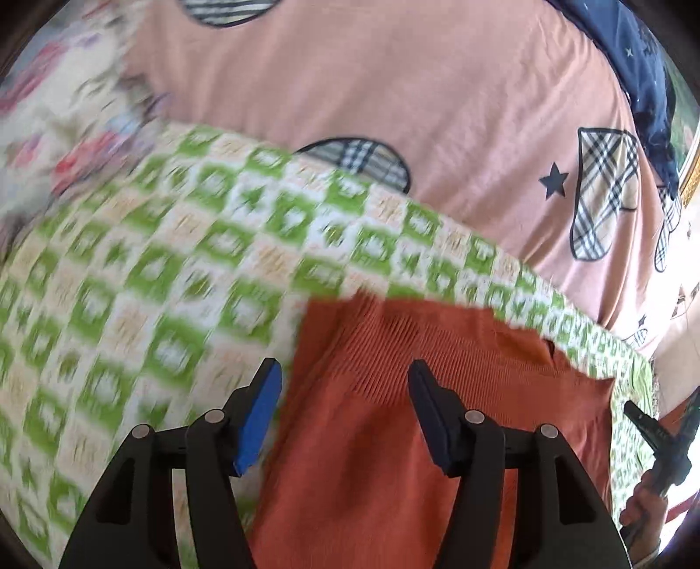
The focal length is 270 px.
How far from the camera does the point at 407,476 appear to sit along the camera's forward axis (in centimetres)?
14.7

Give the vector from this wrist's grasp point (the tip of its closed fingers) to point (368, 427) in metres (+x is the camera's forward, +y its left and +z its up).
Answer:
(0.026, -0.016, -0.050)

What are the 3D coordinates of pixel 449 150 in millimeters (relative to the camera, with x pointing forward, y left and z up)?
(228, -105, 143)

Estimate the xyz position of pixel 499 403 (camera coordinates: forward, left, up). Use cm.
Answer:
(20.9, -14.7, -10.3)

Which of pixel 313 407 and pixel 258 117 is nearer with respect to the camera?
pixel 313 407

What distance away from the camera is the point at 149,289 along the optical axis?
0.155 meters

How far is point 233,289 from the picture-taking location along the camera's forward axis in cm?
18.1

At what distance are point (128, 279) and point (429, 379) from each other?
7.95 inches

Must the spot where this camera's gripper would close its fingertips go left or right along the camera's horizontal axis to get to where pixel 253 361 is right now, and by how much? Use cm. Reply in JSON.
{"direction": "left", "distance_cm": 5.8}

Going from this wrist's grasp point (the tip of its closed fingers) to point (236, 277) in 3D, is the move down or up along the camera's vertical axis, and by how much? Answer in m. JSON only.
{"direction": "up", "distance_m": 0.047}

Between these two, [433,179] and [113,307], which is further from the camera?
[433,179]

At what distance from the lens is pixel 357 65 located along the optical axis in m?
0.177

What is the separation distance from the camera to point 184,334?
15.3cm

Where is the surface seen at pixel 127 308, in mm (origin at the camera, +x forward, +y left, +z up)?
(143, 151, -10)

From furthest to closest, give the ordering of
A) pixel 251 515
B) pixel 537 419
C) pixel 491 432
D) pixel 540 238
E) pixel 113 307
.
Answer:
pixel 540 238, pixel 537 419, pixel 113 307, pixel 251 515, pixel 491 432

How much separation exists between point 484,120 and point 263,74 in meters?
0.217

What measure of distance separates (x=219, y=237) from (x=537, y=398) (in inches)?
13.91

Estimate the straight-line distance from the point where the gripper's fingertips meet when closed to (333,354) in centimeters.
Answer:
4.4

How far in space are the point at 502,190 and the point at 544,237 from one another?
9.3 centimetres

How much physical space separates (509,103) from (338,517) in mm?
351

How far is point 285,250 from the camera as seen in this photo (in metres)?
0.220

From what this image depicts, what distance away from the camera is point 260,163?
0.724 ft

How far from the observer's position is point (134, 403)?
121 mm

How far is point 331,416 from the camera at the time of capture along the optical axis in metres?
0.152

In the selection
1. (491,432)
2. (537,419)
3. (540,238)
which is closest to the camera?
(491,432)

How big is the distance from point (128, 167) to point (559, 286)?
0.586 meters

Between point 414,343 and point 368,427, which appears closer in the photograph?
point 368,427
